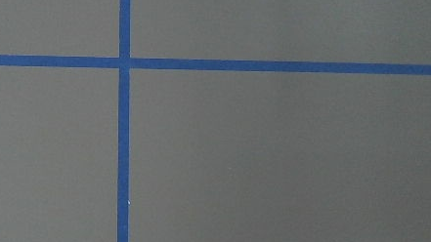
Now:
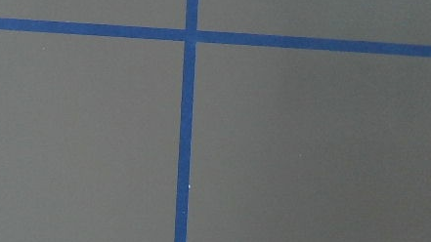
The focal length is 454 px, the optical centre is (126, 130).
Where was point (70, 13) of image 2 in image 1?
[12, 46]
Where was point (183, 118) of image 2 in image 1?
[120, 139]
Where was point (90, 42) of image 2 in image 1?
[31, 72]
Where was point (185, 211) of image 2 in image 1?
[126, 226]
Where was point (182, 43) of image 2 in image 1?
[117, 70]
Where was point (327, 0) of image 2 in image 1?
[248, 26]
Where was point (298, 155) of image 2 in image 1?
[228, 169]
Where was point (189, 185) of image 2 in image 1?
[129, 202]
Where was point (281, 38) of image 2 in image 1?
[208, 62]
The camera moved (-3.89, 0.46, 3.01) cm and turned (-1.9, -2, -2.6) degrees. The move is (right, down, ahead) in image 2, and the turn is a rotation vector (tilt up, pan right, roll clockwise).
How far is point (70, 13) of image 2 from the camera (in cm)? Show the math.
Same point in image 1: (12, 46)
Lens distortion: small
Without the rotation = (12, 46) rotated by (1.9, 2, 2.6) degrees = (32, 26)
Shift in x = 32 - 70 = -38 px
Pixels from centre = 32 - 126 = -94 px
Depth = (focal length * move right - pixels from centre * move ahead) / shift = (454 * (-3.89) - (-94) * 3.01) / (-38) = (-1766.06 - (-282.94)) / (-38) = -1483.12 / (-38) = 39.0 cm
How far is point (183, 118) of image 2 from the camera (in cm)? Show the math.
Same point in image 1: (120, 139)
Lens distortion: small
Without the rotation = (120, 139) rotated by (1.9, 2, 2.6) degrees = (136, 124)
Shift in x = 136 - 183 = -47 px
Pixels from centre = 136 - 126 = 10 px
Depth = (focal length * move right - pixels from centre * move ahead) / shift = (454 * (-3.89) - 10 * 3.01) / (-47) = (-1766.06 - 30.1) / (-47) = -1796.16 / (-47) = 38.2 cm
